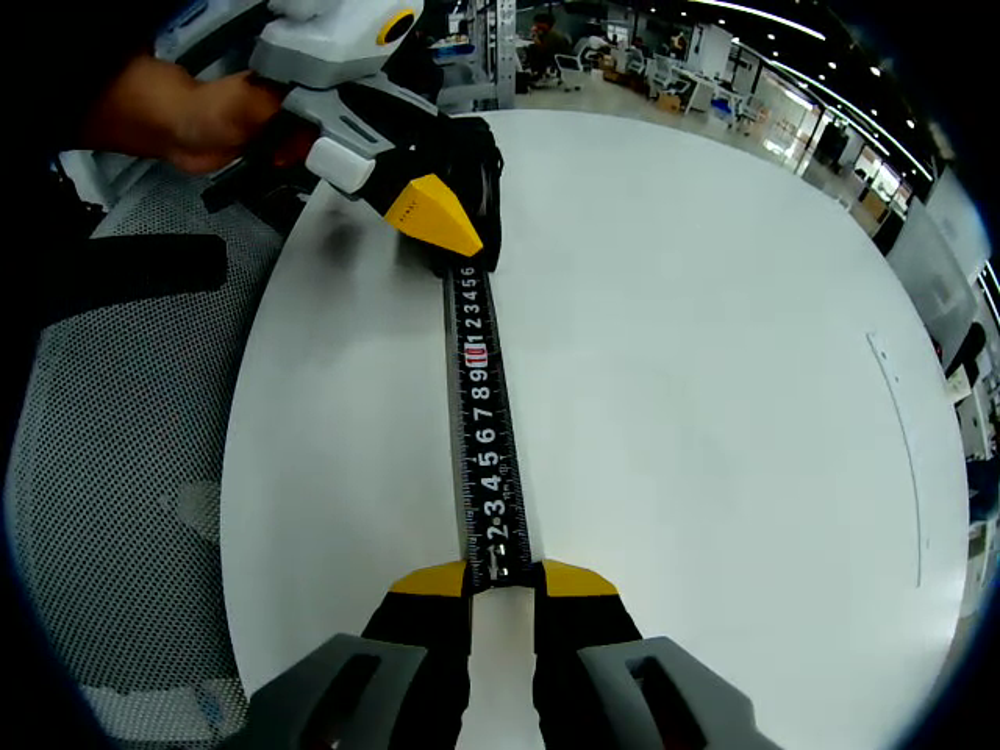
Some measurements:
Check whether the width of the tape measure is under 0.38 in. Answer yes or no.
no
